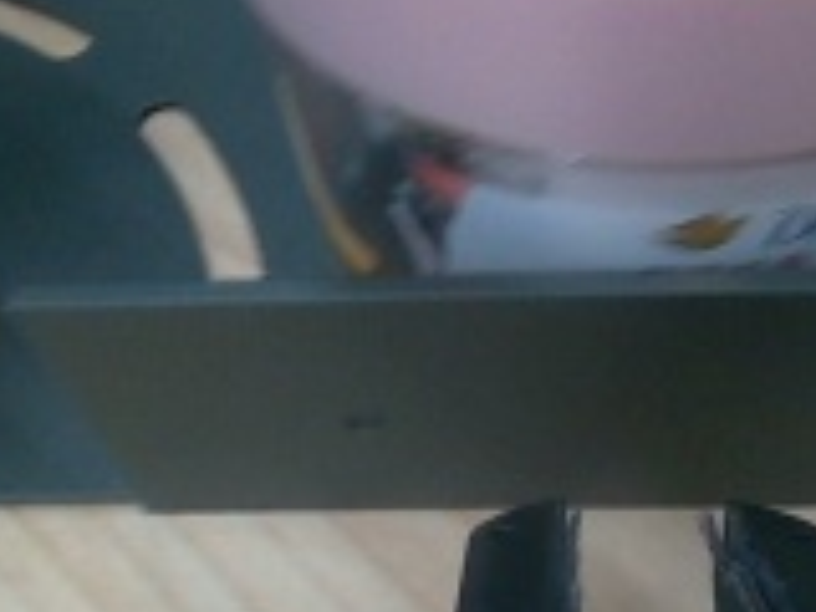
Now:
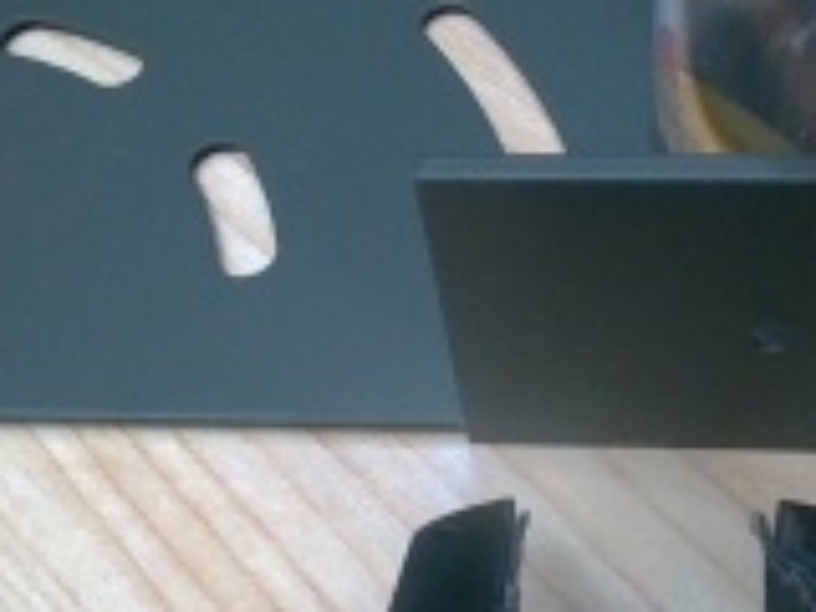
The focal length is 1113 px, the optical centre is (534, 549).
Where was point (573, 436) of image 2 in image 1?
[233, 504]
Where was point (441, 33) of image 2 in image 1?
[155, 128]
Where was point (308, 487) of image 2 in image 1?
[1, 558]
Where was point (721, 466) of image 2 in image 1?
[365, 527]
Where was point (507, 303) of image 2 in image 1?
[128, 401]
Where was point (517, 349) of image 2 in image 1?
[153, 437]
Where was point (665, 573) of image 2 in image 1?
out of view
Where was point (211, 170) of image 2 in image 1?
out of view
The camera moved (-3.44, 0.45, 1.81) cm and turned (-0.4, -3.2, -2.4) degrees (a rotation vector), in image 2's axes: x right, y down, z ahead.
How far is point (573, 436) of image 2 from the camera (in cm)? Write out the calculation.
In image 1: (233, 504)
Lens distortion: small
Without the rotation = (233, 504) rotated by (0.4, 3.2, 2.4) degrees = (301, 486)
Parallax in x = 301 − 573 = -272 px
Pixels from centre = 301 − 534 = -233 px
Depth = (focal length × move right − pixels from centre × move ahead) ÷ parallax = (1113 × (-3.44) − (-233) × 1.81) ÷ (-272) = (-3828.72 − (-421.73)) ÷ (-272) = -3406.99 ÷ (-272) = 12.5 cm
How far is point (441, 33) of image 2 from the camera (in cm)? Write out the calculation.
In image 1: (155, 128)
Lens distortion: small
Without the rotation = (155, 128) rotated by (0.4, 3.2, 2.4) degrees = (240, 112)
Parallax in x = 240 − 441 = -201 px
Pixels from centre = 240 − 534 = -294 px
Depth = (focal length × move right − pixels from centre × move ahead) ÷ parallax = (1113 × (-3.44) − (-294) × 1.81) ÷ (-201) = (-3828.72 − (-532.14)) ÷ (-201) = -3296.58 ÷ (-201) = 16.4 cm
